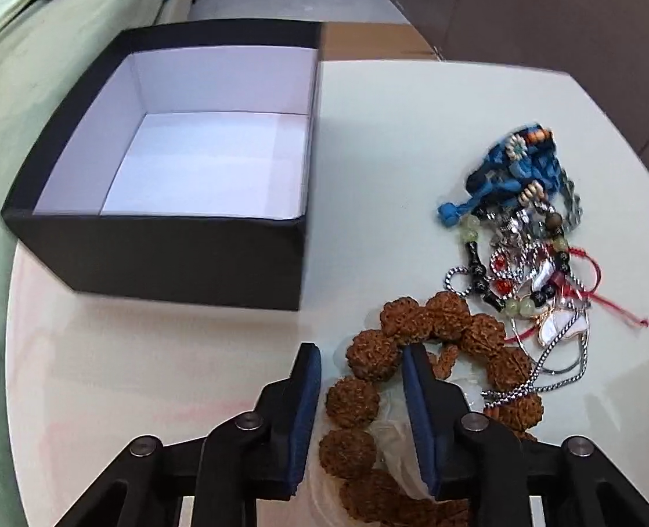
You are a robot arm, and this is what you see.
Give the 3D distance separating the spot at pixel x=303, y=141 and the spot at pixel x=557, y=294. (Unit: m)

0.144 m

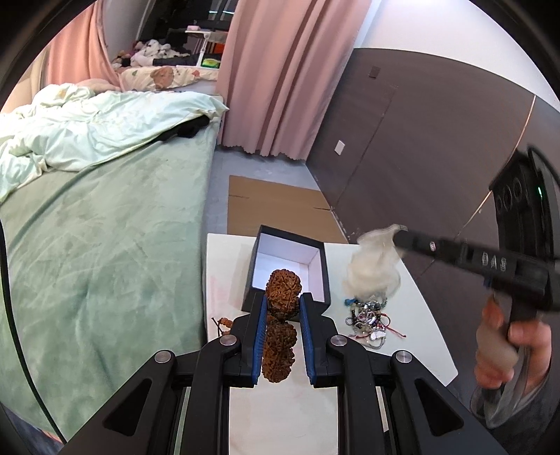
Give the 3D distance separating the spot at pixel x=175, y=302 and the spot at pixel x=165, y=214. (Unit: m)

0.178 m

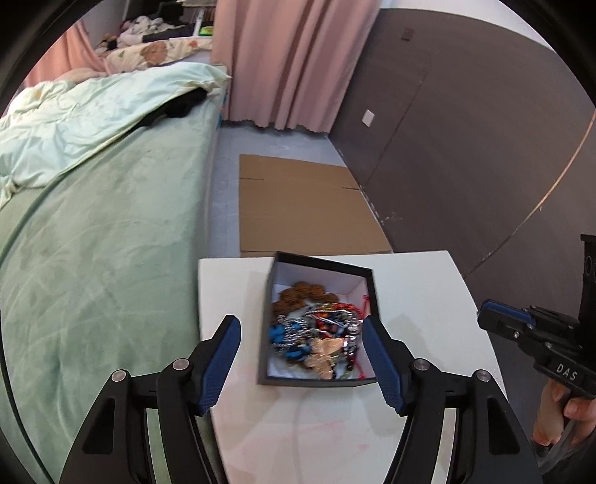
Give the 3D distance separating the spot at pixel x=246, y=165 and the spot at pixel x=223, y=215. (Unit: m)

0.394 m

